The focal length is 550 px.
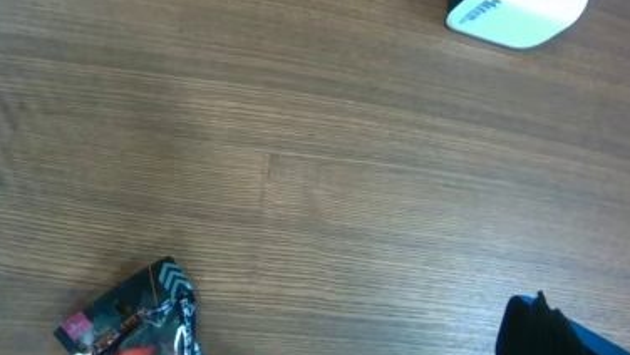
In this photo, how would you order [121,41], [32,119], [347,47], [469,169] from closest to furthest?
[32,119] < [121,41] < [347,47] < [469,169]

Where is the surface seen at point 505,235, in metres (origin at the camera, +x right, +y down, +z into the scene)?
(0.142, 0.043, 0.446)

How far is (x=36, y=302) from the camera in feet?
0.99

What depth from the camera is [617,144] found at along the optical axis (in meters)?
0.51

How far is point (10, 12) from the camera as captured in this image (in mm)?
313

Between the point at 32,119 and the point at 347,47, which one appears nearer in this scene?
the point at 32,119

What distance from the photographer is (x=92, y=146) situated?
0.33 meters

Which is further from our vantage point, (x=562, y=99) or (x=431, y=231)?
(x=562, y=99)

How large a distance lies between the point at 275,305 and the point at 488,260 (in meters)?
0.17

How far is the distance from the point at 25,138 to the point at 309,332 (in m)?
0.22

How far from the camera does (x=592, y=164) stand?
490mm

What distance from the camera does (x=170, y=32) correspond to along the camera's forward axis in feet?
1.16

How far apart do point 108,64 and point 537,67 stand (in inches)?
13.76

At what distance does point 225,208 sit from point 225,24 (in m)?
0.13

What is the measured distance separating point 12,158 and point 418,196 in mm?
281

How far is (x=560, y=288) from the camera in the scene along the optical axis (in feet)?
1.51

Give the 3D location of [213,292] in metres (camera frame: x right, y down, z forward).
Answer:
(-0.066, 0.073, 0.348)

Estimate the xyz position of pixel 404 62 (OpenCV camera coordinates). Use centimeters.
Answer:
(6.7, -8.9, 42.8)

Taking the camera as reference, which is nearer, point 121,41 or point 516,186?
point 121,41

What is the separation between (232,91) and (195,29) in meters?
0.05

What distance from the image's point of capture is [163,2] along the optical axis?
355mm

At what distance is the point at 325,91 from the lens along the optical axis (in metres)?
0.40

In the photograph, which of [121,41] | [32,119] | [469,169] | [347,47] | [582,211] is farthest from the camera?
[582,211]
